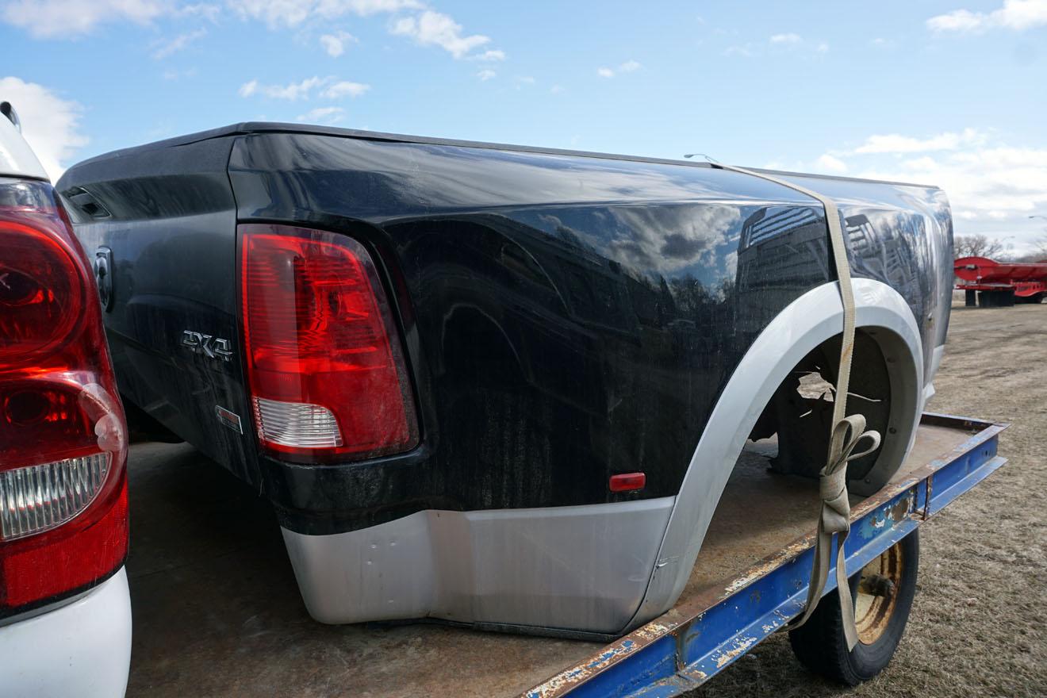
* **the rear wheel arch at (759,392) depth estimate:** 7 ft
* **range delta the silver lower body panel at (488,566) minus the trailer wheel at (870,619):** -4 ft
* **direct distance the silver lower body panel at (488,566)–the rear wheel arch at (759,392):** 2 ft
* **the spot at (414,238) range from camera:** 6 ft
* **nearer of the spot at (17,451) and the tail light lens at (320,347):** The spot at (17,451)
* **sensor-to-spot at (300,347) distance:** 5 ft
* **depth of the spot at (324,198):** 5 ft
